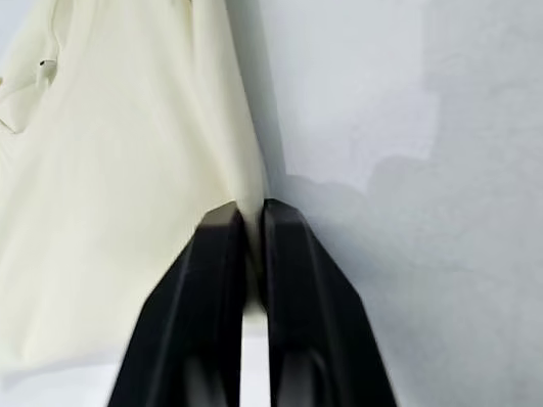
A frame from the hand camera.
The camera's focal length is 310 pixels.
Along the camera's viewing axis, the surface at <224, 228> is 2.9 in out.
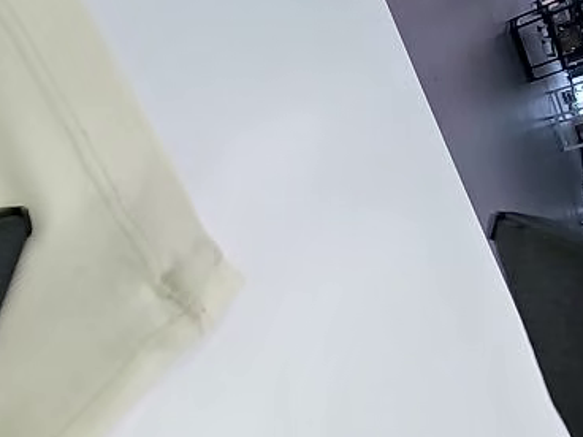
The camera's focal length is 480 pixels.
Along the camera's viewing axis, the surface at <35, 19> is 4.0 in out.
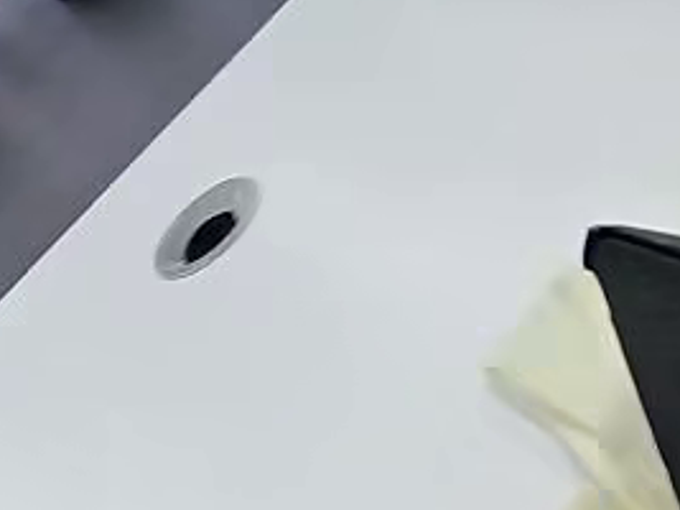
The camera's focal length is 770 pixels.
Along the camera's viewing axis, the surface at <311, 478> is 9.4 in out.
